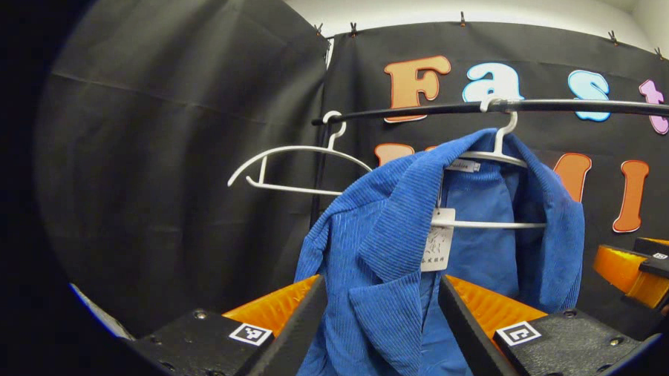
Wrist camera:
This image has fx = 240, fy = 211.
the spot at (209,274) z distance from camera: 626 mm
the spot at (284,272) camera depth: 893 mm
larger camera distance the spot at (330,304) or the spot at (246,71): the spot at (246,71)
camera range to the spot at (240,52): 640 mm
